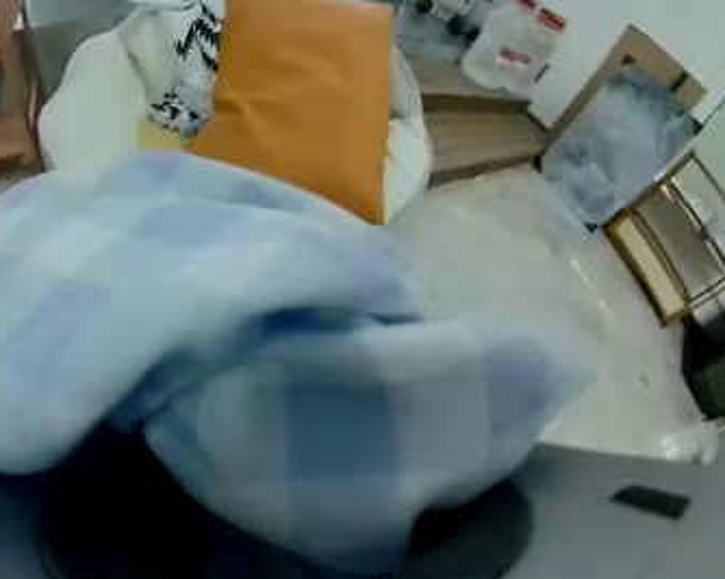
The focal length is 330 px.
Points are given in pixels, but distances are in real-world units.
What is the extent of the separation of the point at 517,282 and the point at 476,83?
121.5 cm

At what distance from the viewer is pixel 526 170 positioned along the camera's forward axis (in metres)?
1.823

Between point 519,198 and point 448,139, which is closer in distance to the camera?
point 448,139

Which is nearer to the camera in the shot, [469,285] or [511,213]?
[469,285]

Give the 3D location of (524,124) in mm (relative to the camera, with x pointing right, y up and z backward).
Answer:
(1116, 1043, -1981)

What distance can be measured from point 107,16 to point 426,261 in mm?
1290

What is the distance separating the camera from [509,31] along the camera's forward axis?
4.779ft

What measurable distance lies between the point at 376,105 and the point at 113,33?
73.1cm

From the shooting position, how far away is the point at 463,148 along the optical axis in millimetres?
1389

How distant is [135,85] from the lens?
0.579 metres

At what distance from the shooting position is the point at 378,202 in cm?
60.5

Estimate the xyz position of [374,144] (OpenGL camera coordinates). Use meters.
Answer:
(0.030, 0.273, -0.589)

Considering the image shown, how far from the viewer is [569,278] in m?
1.431

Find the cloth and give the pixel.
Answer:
(239,337)

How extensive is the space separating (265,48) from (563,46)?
2.410 metres

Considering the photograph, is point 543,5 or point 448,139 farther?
point 543,5

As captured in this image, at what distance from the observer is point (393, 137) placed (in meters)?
0.681

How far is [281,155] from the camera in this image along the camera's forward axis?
1.767 feet
